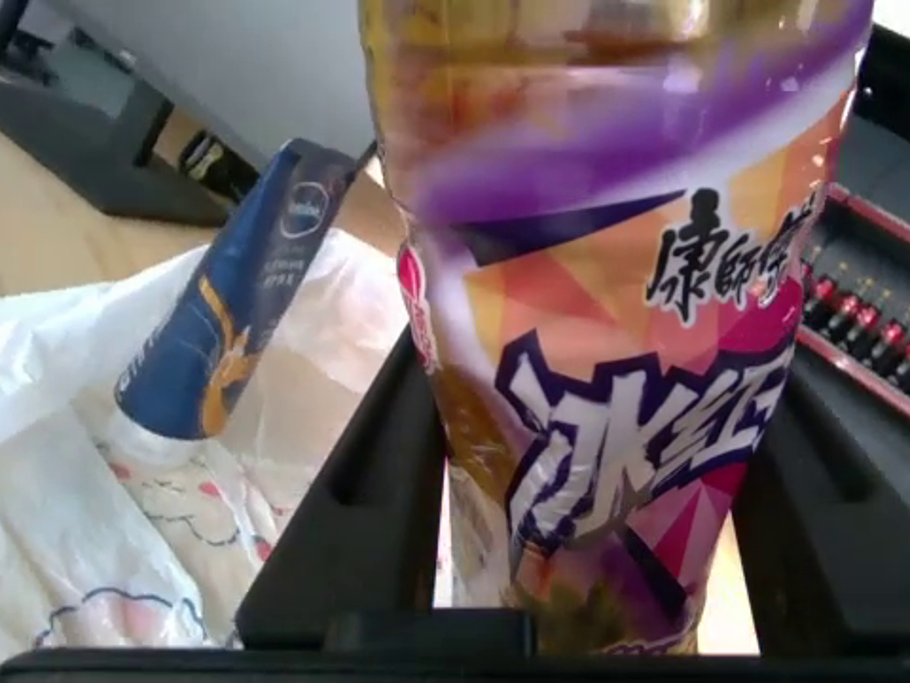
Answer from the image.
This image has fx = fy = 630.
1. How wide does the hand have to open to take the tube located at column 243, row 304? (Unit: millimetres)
Around 48 mm
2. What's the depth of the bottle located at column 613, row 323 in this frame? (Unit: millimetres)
Around 68 mm
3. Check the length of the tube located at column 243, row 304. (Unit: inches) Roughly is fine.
Around 7 in
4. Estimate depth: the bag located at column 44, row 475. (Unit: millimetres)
Around 277 mm
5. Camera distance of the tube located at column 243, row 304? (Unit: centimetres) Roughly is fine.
Around 31 cm
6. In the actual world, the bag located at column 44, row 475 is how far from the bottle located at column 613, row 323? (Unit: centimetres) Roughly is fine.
Around 31 cm
